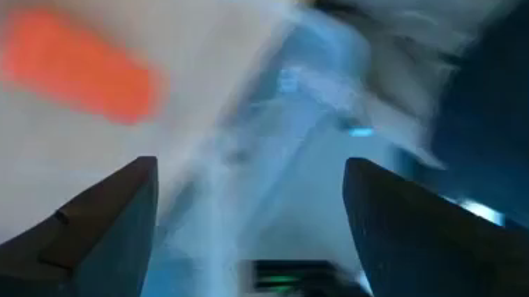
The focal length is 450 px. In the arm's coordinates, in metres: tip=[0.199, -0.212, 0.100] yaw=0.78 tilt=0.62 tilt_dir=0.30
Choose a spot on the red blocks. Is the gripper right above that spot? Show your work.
Red blocks: at (77, 67)
Spot straight below the gripper: (90, 9)
Gap right in the picture ≈ -0.011 m
Gap up in the picture ≈ -0.026 m
Picture right, in the arm's axes = (cos(yaw), sin(yaw)) = (cos(0.78), sin(0.78)) = (0.711, 0.703)
Picture up, in the arm's axes = (-sin(yaw), cos(yaw)) = (-0.703, 0.711)
Move = gap right * picture right + gap up * picture up = -0.011 * (0.711, 0.703) + (-0.026) * (-0.703, 0.711) = (0.010, -0.026) m
Target = tip + move = (0.199, -0.212) + (0.010, -0.026) = (0.209, -0.238) m
Length of the move = sqrt(0.010^2 + (-0.026)^2) = 0.028 m
Lined up (within 0.02 m)? 0.028 >= 0.02, so no
